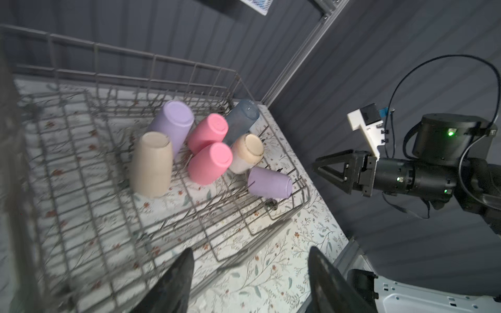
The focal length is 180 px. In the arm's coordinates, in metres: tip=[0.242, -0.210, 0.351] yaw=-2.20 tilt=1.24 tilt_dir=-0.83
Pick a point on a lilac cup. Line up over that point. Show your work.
Lilac cup: pixel (173, 121)
Where the gripper would land: (153, 304)
Error right in the picture ≈ -0.071 m, after correcting for the viewing angle (in raw pixels, the point is right of the landing spot)
Error up in the picture ≈ 0.242 m
Picture right, in the arm's axes = (cos(yaw), sin(yaw)) = (cos(-2.20), sin(-2.20)) = (-0.589, -0.808)
Picture up, in the arm's axes = (-sin(yaw), cos(yaw)) = (0.808, -0.589)
Move = error right · picture right + error up · picture up = -0.071 · (-0.589, -0.808) + 0.242 · (0.808, -0.589) = (0.237, -0.085) m
Goal = tip + move = (0.242, -0.210) + (0.237, -0.085) = (0.479, -0.295) m
Length of the move = √(0.237² + (-0.085)²) = 0.252 m
Lined up before the move (within 0.02 m)? 0.252 ≥ 0.02, so no
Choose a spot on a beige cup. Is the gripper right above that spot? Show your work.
Beige cup: pixel (152, 159)
Where the gripper would land: (153, 304)
Error right in the picture ≈ -0.081 m
Error up in the picture ≈ 0.180 m
Picture right, in the arm's axes = (cos(yaw), sin(yaw)) = (cos(-2.20), sin(-2.20)) = (-0.589, -0.808)
Picture up, in the arm's axes = (-sin(yaw), cos(yaw)) = (0.808, -0.589)
Move = error right · picture right + error up · picture up = -0.081 · (-0.589, -0.808) + 0.180 · (0.808, -0.589) = (0.193, -0.041) m
Goal = tip + move = (0.242, -0.210) + (0.193, -0.041) = (0.435, -0.251) m
Length of the move = √(0.193² + (-0.041)²) = 0.197 m
Lined up (within 0.02 m)? 0.197 ≥ 0.02, so no
